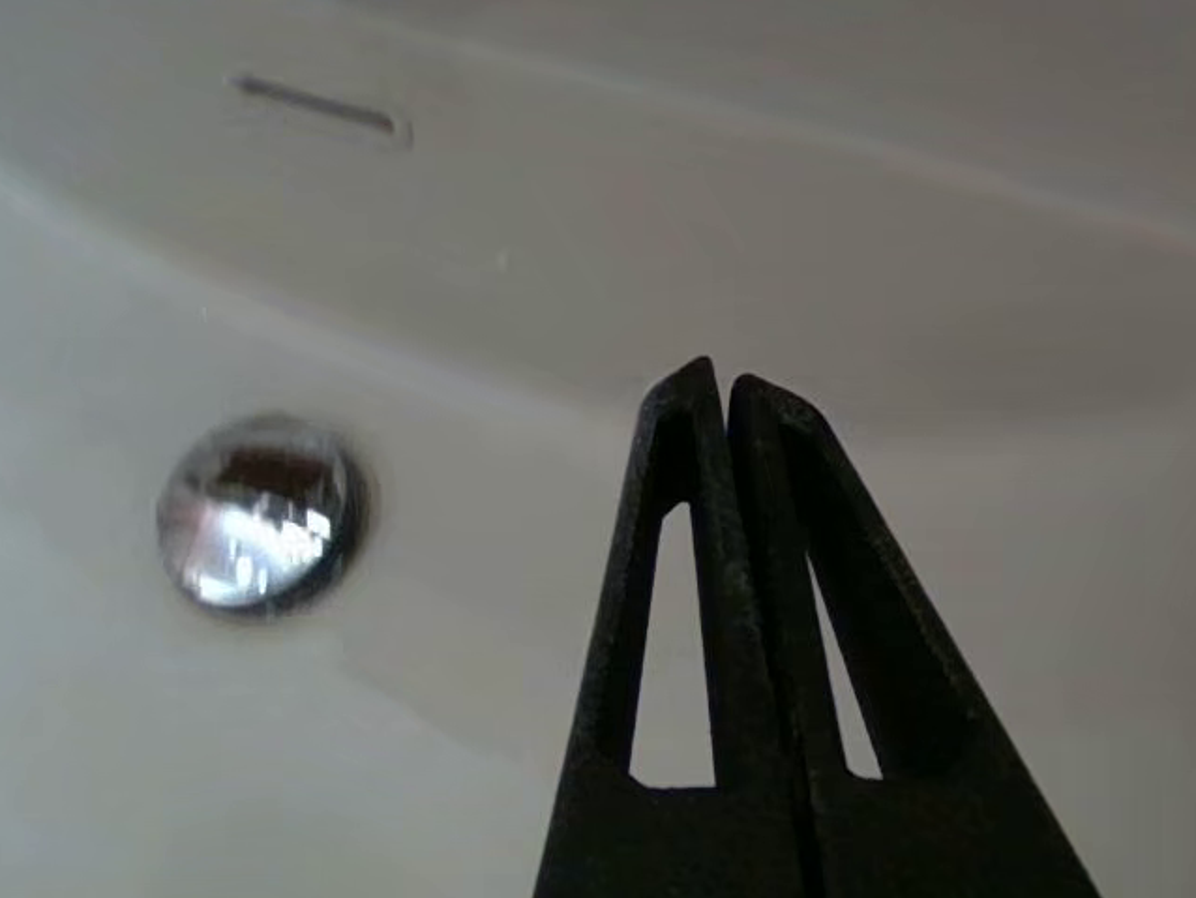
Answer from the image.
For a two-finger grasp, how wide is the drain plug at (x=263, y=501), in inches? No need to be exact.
3 inches
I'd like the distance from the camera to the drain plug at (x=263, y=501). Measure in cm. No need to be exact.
39 centimeters
